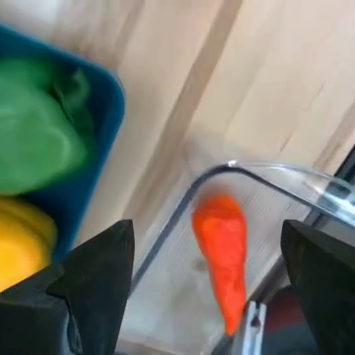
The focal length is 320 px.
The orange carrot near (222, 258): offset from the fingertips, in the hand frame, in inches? Right: 0.9 inches; down: 3.5 inches; forward: 4.7 inches.
